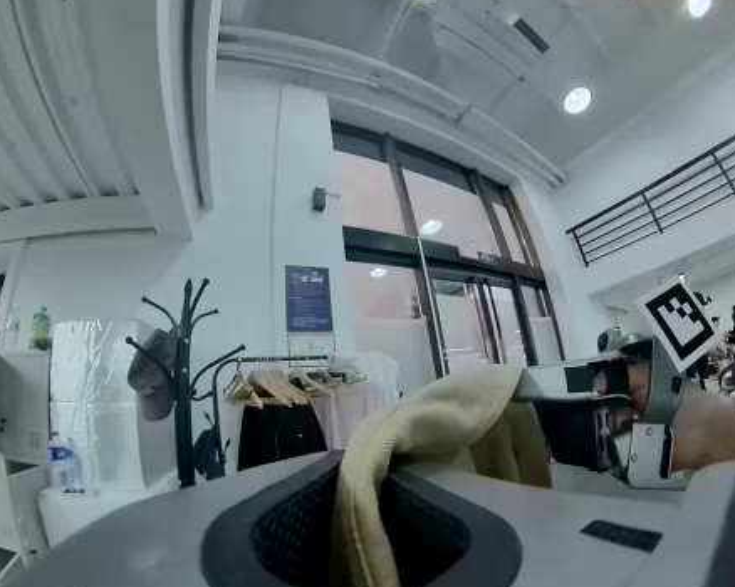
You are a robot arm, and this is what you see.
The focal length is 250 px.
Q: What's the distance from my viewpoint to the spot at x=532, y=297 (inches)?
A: 139.3
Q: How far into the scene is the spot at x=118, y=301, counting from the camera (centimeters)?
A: 108.6
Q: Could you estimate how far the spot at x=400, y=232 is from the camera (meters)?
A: 2.732
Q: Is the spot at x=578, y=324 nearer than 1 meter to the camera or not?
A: no
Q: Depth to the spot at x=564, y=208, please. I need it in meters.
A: 4.524
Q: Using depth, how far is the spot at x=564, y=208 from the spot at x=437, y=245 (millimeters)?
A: 3960
